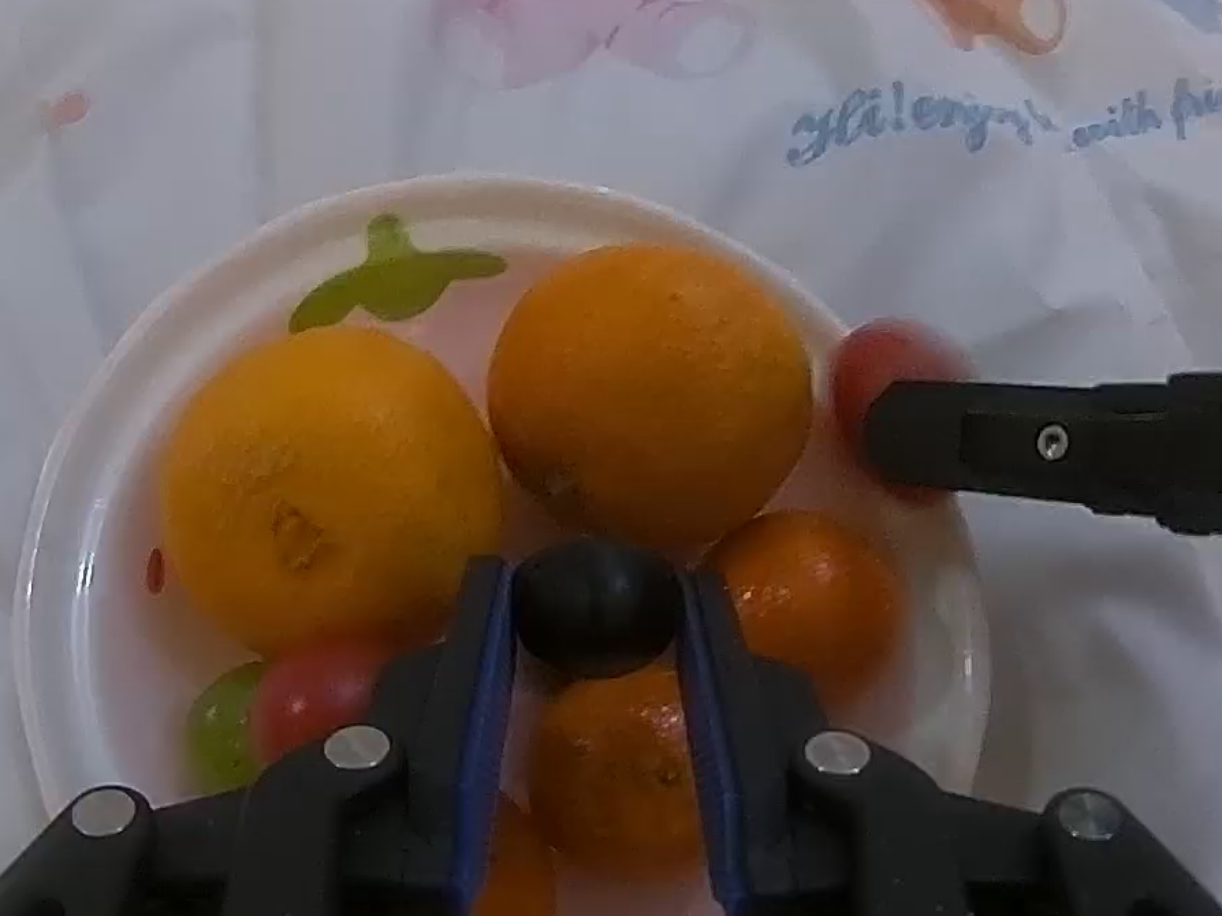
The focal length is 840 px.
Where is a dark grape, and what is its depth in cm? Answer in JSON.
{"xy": [595, 606], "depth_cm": 11.0}
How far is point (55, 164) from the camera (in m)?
0.18
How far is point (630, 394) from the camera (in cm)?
14.5
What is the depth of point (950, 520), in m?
0.18
